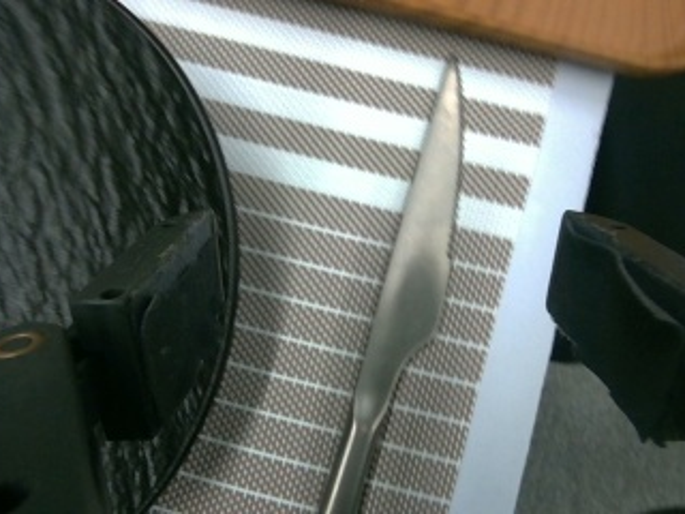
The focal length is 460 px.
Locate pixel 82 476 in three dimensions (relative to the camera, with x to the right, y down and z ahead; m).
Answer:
(-0.027, 0.023, 0.049)

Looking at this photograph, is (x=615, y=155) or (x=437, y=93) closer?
(x=437, y=93)

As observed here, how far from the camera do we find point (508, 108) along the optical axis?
15.7cm

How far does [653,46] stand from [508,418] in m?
0.135

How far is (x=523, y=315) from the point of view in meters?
0.154

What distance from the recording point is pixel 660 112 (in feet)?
0.733

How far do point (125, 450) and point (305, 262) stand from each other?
79 millimetres

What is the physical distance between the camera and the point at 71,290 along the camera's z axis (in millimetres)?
150

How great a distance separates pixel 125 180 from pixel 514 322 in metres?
0.135

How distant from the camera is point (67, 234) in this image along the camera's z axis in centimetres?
15.1

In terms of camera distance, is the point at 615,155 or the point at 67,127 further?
the point at 615,155

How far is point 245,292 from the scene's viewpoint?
157mm

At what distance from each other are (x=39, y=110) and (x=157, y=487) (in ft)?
0.406

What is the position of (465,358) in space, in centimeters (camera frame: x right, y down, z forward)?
(4.1, 3.4, 15.3)

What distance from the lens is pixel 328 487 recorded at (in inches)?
5.94

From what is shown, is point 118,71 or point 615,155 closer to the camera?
point 118,71

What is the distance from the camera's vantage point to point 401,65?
16.0 cm

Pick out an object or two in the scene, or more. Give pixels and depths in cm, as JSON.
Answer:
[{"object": "dark round plate", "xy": [18, 150], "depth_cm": 15.2}, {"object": "knife", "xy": [418, 266], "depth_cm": 15.3}, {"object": "tray", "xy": [585, 26], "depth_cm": 15.5}]
